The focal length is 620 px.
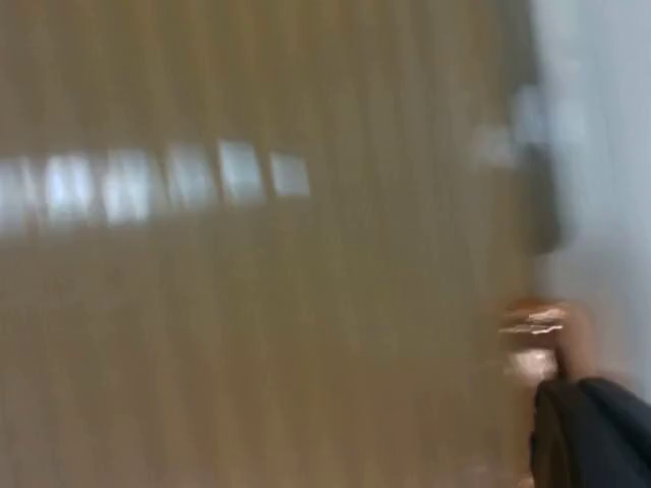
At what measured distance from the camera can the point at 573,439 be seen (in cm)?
9.4

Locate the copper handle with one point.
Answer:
[534,329]

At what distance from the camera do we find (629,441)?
0.099 meters

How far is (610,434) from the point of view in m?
0.101

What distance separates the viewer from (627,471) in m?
0.087
